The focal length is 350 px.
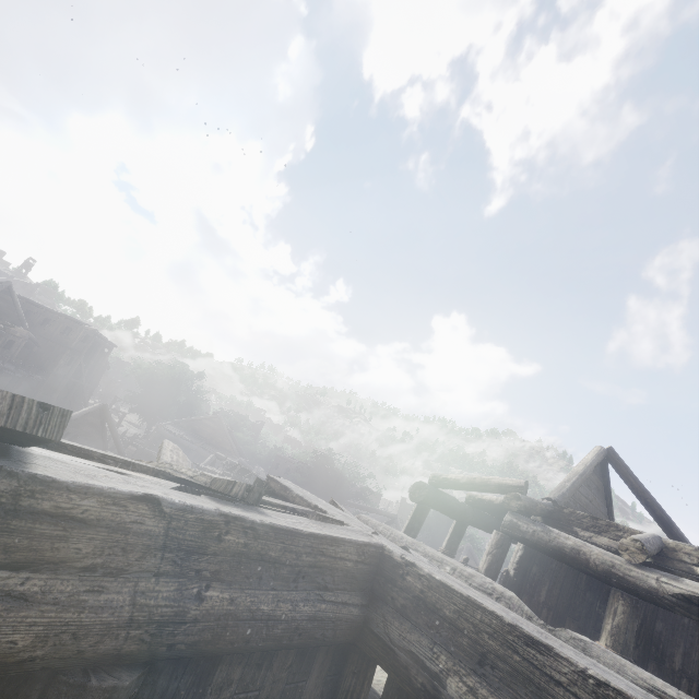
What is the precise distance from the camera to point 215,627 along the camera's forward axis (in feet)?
6.85

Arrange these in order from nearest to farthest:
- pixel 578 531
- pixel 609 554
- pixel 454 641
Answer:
1. pixel 454 641
2. pixel 609 554
3. pixel 578 531

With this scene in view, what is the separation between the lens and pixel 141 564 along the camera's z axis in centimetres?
185

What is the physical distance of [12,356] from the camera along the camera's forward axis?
3166cm

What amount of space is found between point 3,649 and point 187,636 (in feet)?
2.71

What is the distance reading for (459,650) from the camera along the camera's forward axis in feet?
8.39

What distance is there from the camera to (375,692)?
5.01 meters

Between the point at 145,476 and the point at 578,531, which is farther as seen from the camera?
the point at 578,531

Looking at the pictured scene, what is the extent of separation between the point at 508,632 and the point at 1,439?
325 centimetres

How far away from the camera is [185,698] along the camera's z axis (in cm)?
213

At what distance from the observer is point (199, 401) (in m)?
52.7

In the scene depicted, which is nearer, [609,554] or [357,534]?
[357,534]

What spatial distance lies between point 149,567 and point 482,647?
90.7 inches

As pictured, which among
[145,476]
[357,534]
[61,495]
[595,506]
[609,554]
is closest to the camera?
[61,495]

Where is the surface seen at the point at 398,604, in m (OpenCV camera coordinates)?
(0.41, 2.18, 2.98)

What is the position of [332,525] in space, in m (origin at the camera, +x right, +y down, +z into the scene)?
(-0.16, 1.62, 3.21)

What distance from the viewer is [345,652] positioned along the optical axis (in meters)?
3.10

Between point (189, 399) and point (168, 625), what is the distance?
55.0m

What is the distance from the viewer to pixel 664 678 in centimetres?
672

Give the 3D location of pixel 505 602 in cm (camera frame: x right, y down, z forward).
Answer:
(189, 307, 424)

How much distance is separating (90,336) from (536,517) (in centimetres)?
4545

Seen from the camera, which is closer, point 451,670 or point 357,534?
point 451,670

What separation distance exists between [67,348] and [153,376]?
40.1ft
